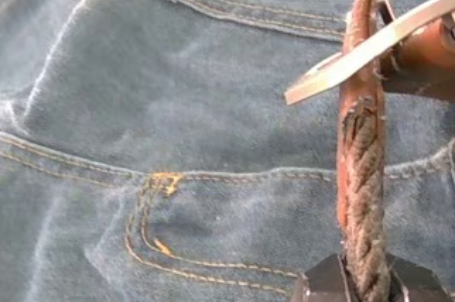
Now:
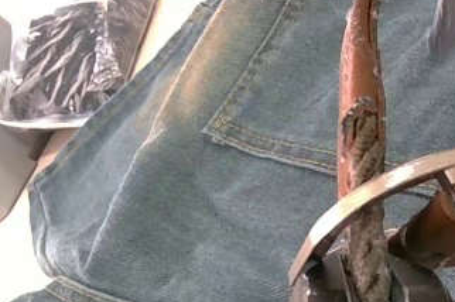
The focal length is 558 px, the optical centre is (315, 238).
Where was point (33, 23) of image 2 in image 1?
out of view
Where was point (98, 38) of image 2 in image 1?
out of view
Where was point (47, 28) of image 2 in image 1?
out of view
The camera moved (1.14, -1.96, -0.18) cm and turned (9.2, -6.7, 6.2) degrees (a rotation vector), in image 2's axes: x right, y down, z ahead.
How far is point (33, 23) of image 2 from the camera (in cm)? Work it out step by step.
In image 1: out of view, so can't triangulate
Estimated depth ≈ 50.5 cm
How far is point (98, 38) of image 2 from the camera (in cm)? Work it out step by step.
In image 1: out of view, so can't triangulate
Estimated depth ≈ 47.4 cm
